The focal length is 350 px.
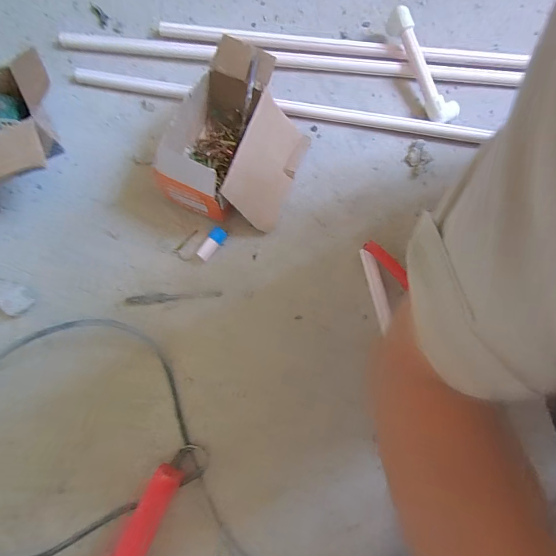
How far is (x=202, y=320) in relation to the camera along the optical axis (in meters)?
0.506

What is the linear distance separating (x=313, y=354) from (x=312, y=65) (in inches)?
18.50

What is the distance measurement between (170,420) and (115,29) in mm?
653

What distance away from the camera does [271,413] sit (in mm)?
475

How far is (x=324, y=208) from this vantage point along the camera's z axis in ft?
1.800

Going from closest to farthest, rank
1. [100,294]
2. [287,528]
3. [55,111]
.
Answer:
[287,528]
[100,294]
[55,111]

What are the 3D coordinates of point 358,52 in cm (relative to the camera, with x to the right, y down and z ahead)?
(13.3, -37.5, 58.5)

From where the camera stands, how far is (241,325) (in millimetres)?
506

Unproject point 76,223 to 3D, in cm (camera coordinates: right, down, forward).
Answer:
(-30.7, -8.3, 53.8)

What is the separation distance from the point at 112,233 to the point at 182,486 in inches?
14.42

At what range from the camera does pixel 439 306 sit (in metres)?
0.192

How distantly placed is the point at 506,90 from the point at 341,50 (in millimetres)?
280

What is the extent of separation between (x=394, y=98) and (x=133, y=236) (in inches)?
18.86

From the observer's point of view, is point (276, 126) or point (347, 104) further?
point (347, 104)

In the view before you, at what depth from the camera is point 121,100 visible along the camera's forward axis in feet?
1.913

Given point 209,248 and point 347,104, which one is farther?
point 347,104

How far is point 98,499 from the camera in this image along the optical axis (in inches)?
18.06

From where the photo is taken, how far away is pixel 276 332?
0.507 meters

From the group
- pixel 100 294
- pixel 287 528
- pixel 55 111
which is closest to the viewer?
pixel 287 528

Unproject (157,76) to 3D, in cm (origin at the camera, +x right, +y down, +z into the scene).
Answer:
(-20.7, -34.5, 60.4)

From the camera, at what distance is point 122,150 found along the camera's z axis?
0.561 m

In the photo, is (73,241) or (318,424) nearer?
(318,424)

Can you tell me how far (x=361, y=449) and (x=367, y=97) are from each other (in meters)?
0.545
